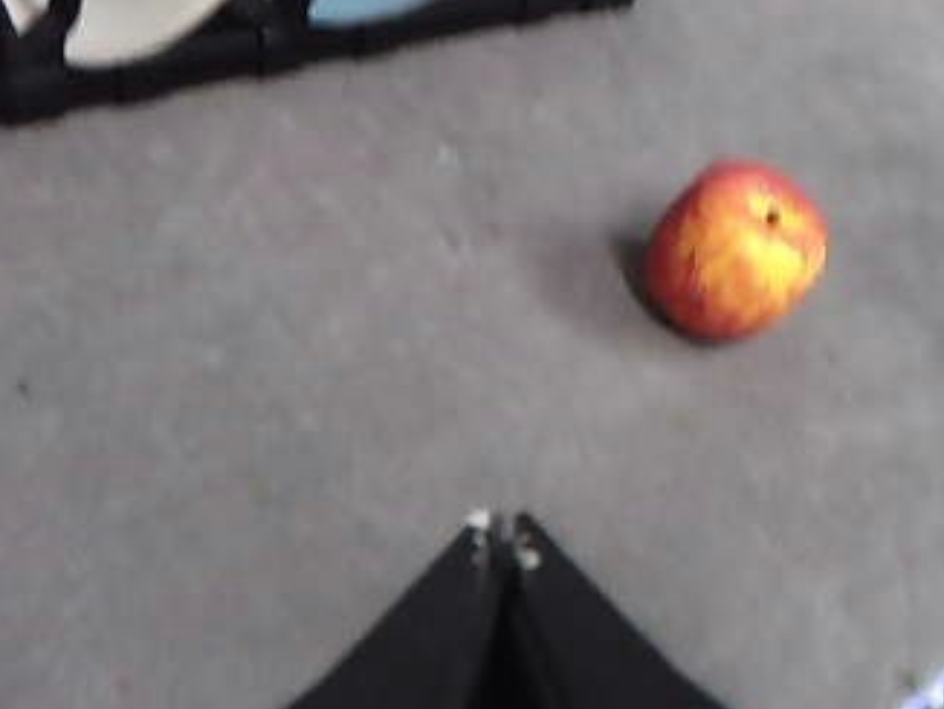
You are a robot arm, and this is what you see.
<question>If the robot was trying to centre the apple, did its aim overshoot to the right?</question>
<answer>No.</answer>
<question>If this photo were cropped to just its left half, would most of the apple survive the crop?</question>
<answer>No.</answer>
